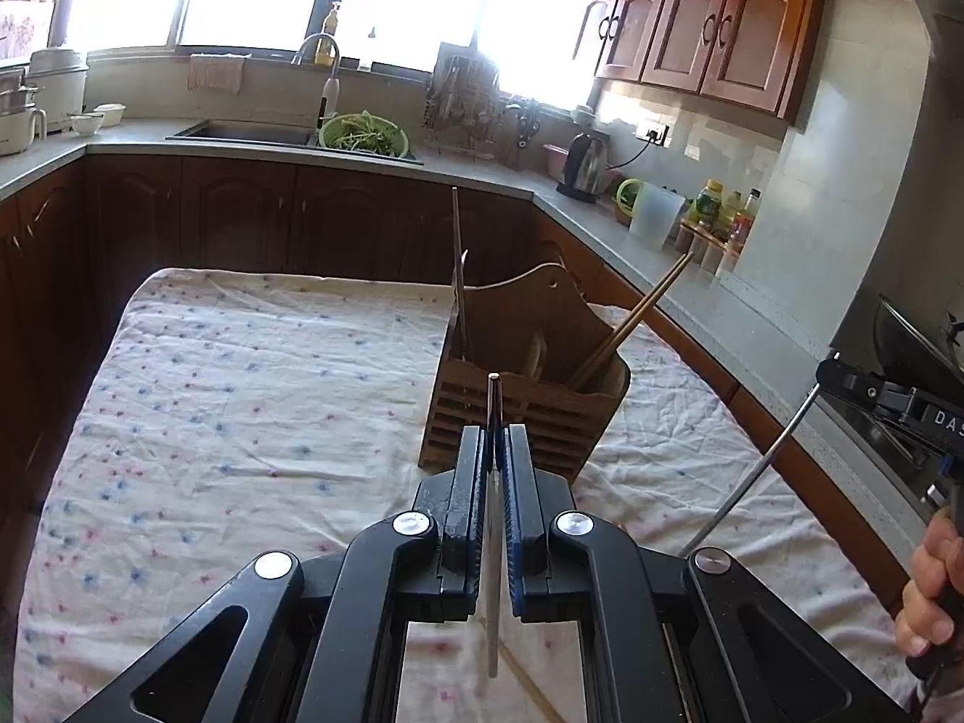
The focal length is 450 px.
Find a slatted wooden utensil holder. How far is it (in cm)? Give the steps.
Location: (532, 327)
Endpoints: (441, 355), (625, 392)
Apparent size = √((625 − 441)² + (392 − 355)²) = 188 px
Real size ≈ 14.6 cm
Distance = focal length × real size ÷ apparent size = 450 × 14.6 ÷ 188 = 34.9 cm
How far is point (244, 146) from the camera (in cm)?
104.5
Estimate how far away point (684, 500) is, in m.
0.415
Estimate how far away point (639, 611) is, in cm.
5.3
